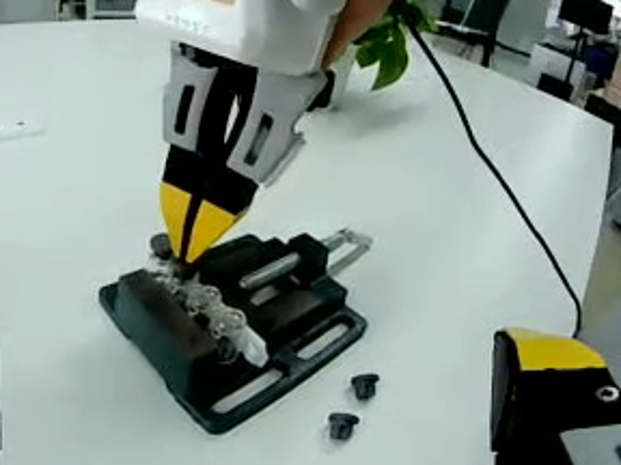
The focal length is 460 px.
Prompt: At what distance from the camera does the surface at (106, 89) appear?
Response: roughly 0.63 m

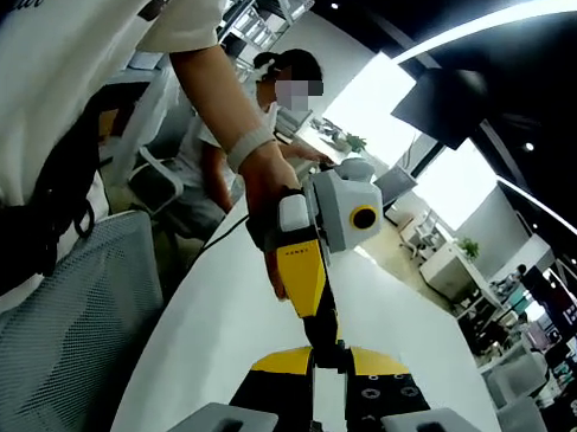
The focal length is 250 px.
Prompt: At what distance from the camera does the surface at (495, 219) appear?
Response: roughly 4.27 m

